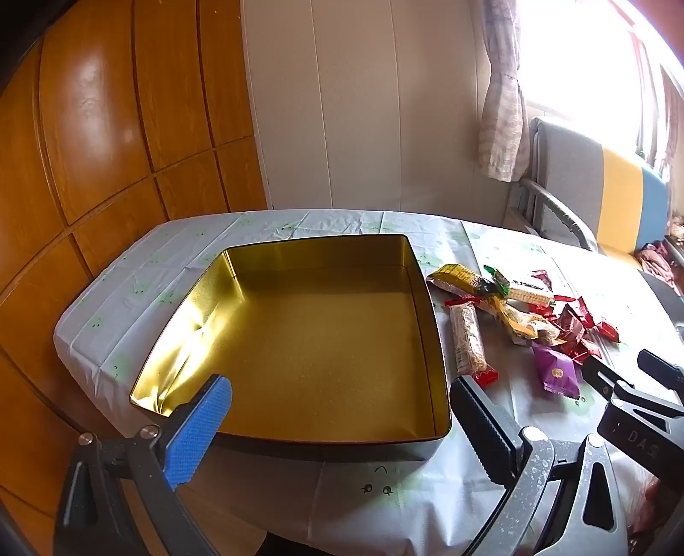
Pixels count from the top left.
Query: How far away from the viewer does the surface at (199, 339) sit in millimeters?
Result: roughly 298 mm
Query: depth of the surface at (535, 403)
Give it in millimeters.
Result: roughly 191 mm
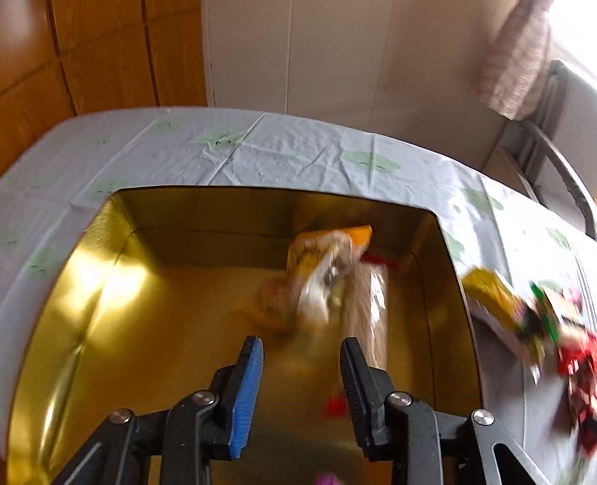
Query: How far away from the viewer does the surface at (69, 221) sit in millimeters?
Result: roughly 254 mm
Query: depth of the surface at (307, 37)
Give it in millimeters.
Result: roughly 969 mm
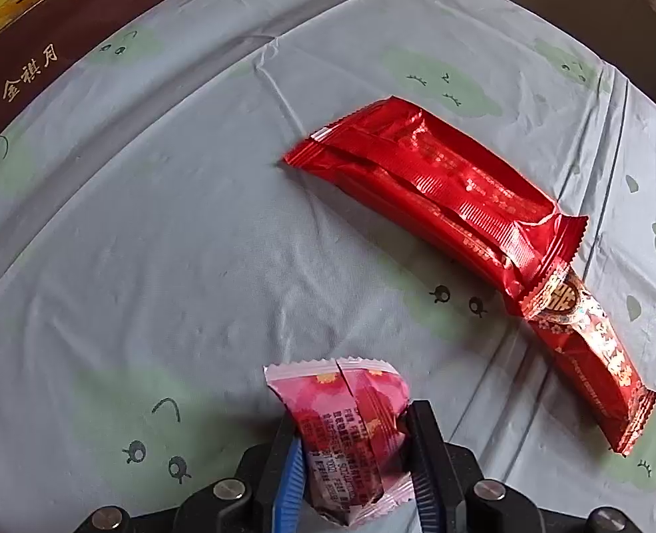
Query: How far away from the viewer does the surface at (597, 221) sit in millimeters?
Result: roughly 176 mm
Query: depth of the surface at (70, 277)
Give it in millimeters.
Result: roughly 133 mm
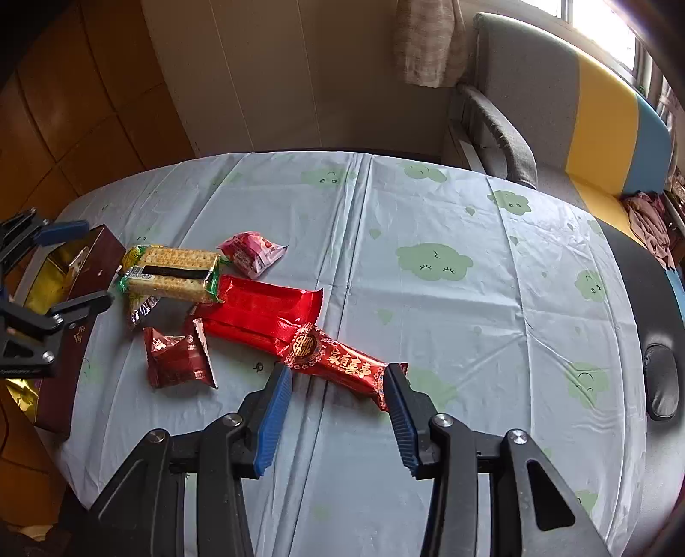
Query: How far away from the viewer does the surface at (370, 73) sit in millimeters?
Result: roughly 796 mm
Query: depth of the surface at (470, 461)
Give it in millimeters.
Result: roughly 55 mm
